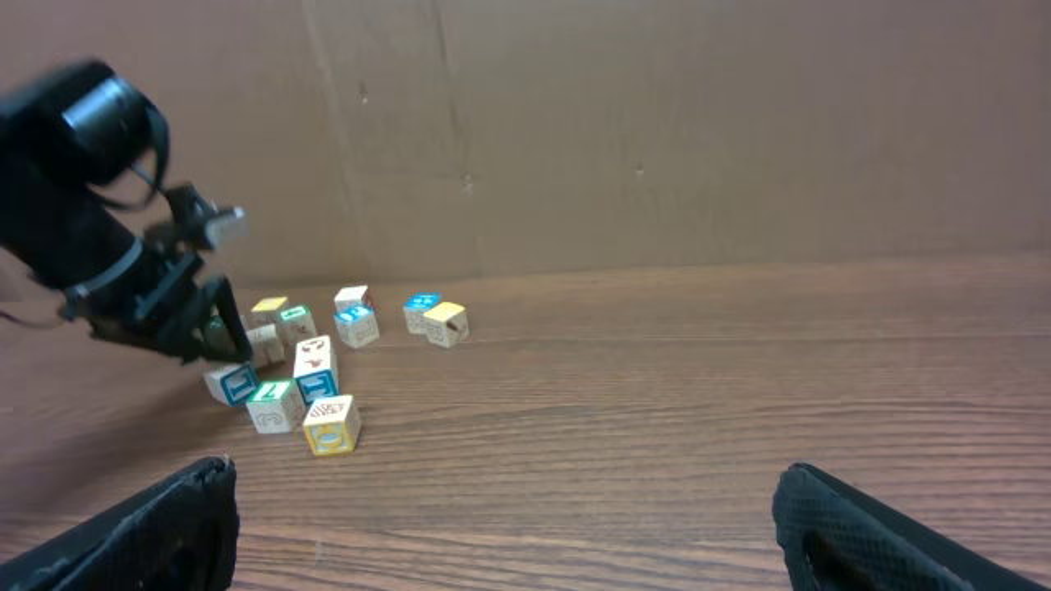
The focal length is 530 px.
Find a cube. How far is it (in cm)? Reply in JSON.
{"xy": [447, 317], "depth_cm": 50.1}
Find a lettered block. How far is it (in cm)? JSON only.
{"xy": [232, 380], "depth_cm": 45.7}
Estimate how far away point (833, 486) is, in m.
0.08
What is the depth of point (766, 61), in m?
0.51
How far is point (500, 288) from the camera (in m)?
0.62
